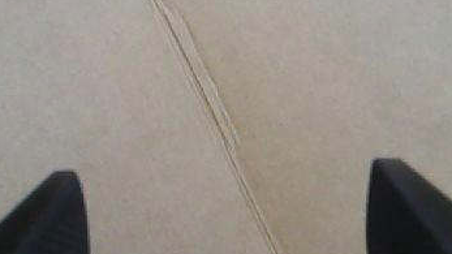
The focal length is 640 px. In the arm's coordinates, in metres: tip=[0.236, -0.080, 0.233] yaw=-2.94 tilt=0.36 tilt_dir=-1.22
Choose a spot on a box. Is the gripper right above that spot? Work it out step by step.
Box: pixel (201, 77)
Where the gripper would land: (244, 111)
Gap right in the image: about -0.018 m
Gap up in the image: about 0.015 m
Image right, in the arm's axes = (cos(yaw), sin(yaw)) = (cos(-2.94), sin(-2.94)) = (-0.980, -0.200)
Image up, in the arm's axes = (-sin(yaw), cos(yaw)) = (0.200, -0.980)
Move = gap right * image right + gap up * image up = -0.018 * (-0.980, -0.200) + 0.015 * (0.200, -0.980) = (0.021, -0.011) m
Goal = tip + move = (0.236, -0.080) + (0.021, -0.011) = (0.257, -0.091) m
Length of the move = sqrt(0.021^2 + (-0.011)^2) = 0.024 m
Lined up (within 0.02 m)? 0.024 >= 0.02, so no
